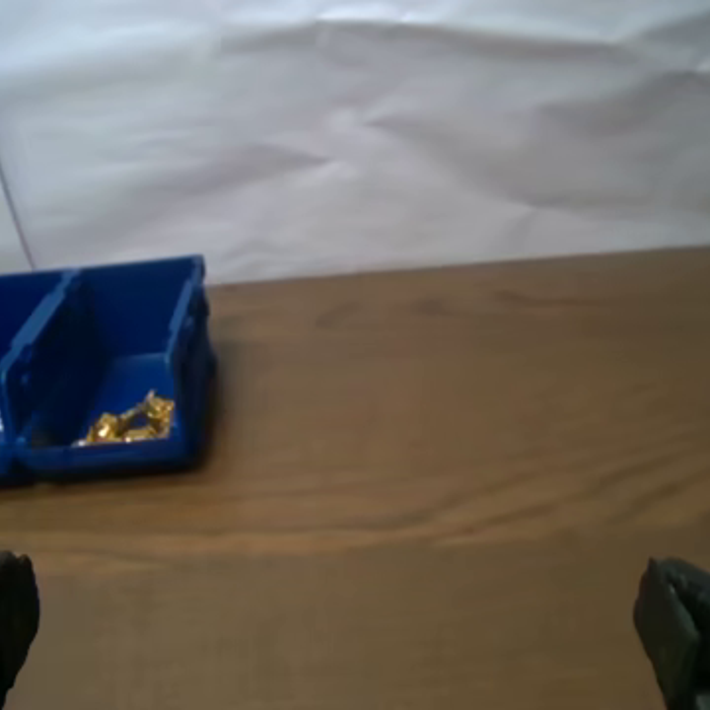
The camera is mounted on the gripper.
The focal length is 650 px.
1. Which way should the end effector shift to line up with the blue tray near (56,344), left or right?
left
2. Please tell me the depth of the blue tray near (56,344) as seen from the camera. (in cm) A rough figure will do.
42 cm
